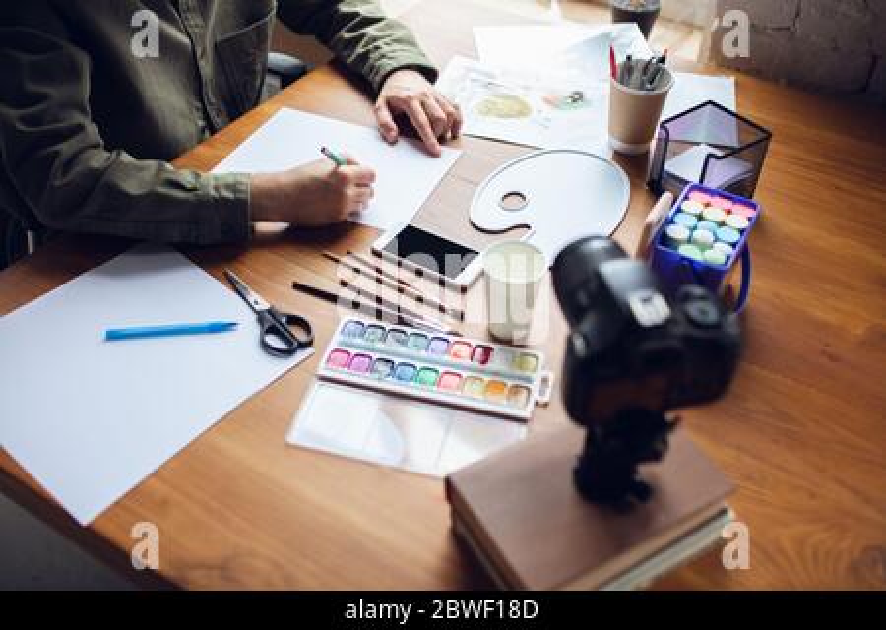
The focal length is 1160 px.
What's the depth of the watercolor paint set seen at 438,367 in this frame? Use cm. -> 113.1
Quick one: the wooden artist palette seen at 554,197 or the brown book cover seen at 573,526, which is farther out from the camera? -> wooden artist palette
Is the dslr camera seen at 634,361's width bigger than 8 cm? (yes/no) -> yes
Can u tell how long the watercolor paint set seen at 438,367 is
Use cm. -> 22.2
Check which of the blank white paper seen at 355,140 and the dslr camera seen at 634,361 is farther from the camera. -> blank white paper
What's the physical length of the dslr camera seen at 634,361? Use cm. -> 18.5
